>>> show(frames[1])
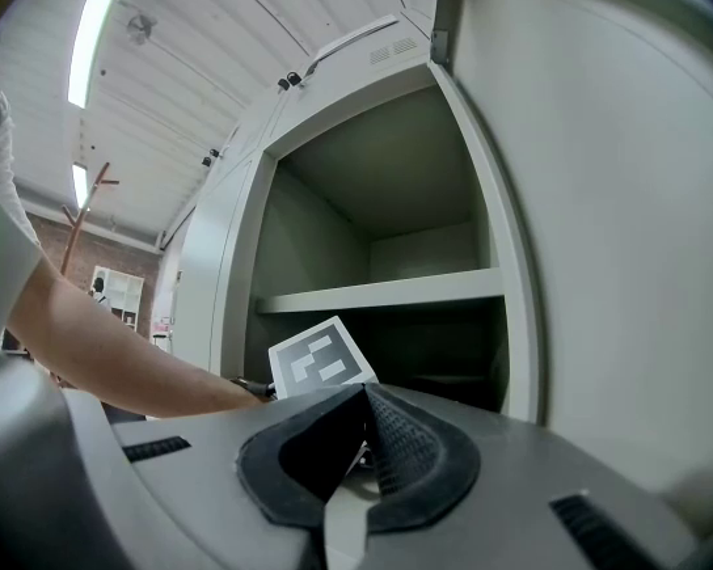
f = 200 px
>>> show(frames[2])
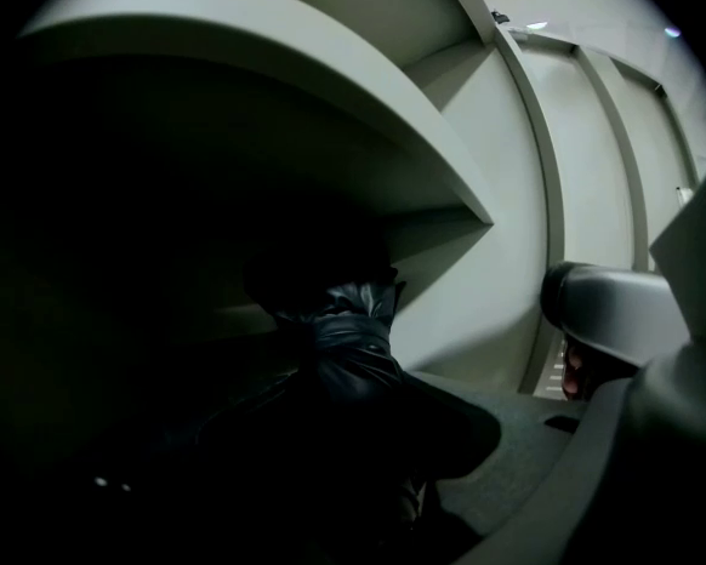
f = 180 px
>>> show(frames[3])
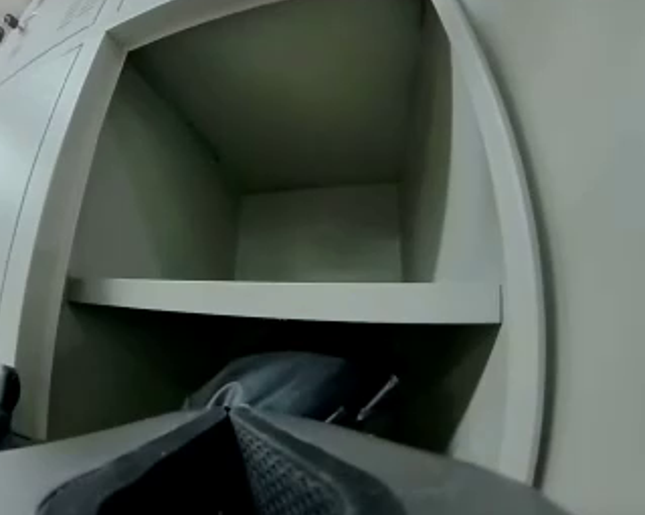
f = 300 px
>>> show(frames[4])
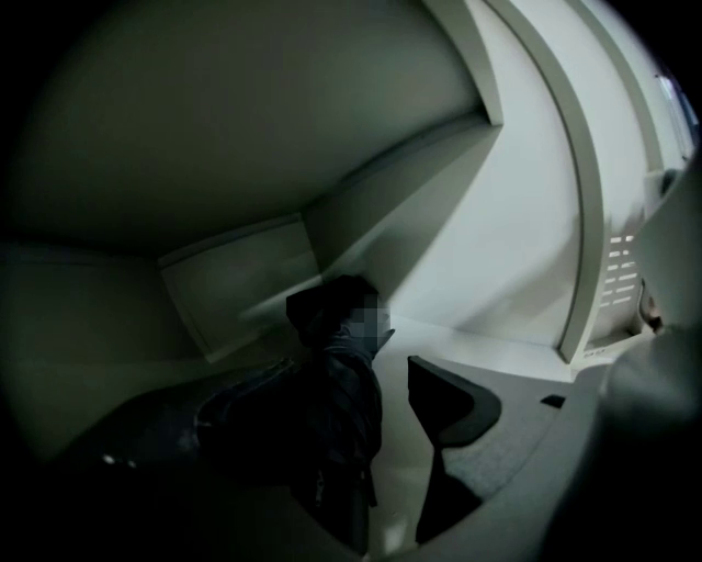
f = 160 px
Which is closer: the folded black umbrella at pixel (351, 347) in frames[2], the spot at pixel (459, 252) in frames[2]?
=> folded black umbrella at pixel (351, 347) in frames[2]
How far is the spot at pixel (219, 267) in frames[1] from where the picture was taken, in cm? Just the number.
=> 22.3
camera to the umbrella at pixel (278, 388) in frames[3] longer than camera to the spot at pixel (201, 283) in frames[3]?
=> no
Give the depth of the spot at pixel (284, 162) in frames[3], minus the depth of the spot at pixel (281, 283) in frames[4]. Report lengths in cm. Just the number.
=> 14.8
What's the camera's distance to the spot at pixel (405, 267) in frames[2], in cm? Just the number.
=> 21.3
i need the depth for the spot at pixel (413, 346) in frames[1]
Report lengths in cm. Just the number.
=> 47.8
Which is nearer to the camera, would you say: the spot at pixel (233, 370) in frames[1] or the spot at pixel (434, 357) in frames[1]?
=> spot at pixel (233, 370) in frames[1]
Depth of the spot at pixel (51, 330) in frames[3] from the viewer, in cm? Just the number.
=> 14.1
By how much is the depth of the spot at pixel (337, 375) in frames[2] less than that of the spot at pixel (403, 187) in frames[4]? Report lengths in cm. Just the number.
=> 6.5
